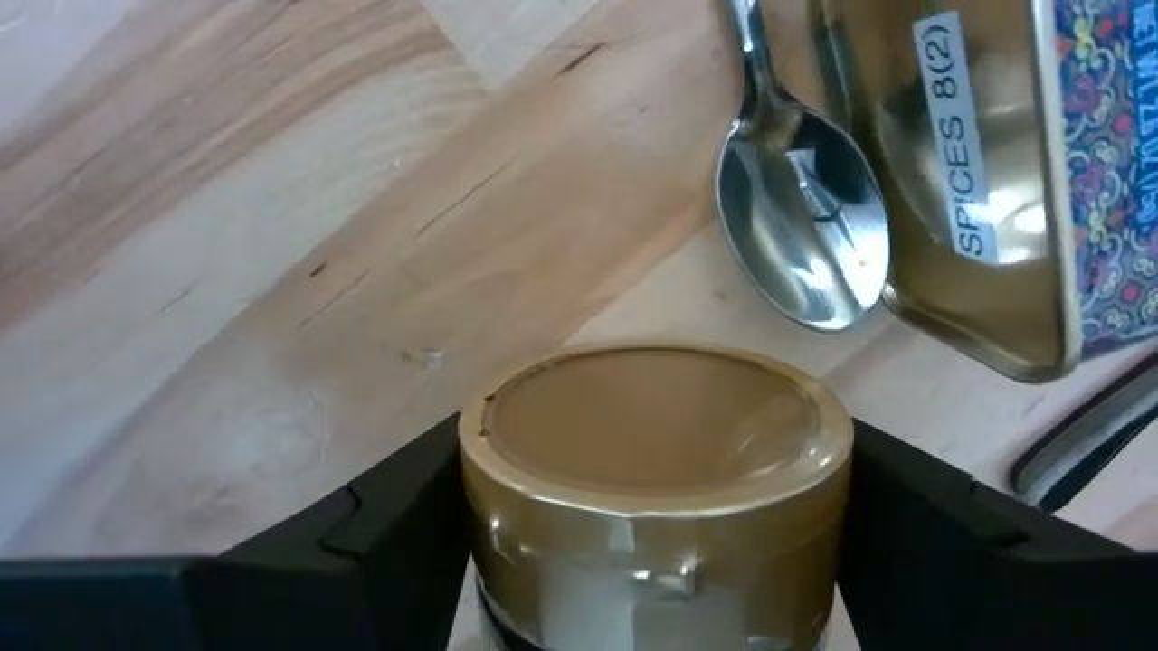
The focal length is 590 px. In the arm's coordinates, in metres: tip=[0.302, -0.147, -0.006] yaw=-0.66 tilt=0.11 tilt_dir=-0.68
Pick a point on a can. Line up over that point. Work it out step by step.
Can: at (657, 452)
Where the gripper would land: (638, 432)
Error right in the image ≈ -0.003 m
Error up in the image ≈ 0.012 m, after correcting for the viewing angle (in raw pixels, the point is below the landing spot)
Image right, in the arm's axes = (cos(yaw), sin(yaw)) = (cos(-0.66), sin(-0.66)) = (0.790, -0.613)
Image up, in the arm's axes = (-sin(yaw), cos(yaw)) = (0.613, 0.790)
Move = error right * image right + error up * image up = -0.003 * (0.790, -0.613) + 0.012 * (0.613, 0.790) = (0.005, 0.011) m
New position = tip + move = (0.302, -0.147) + (0.005, 0.011) = (0.307, -0.136) m
Length of the move = sqrt(0.005^2 + 0.011^2) = 0.012 m
Lined up already (within 0.02 m)? 0.012 < 0.02, so yes
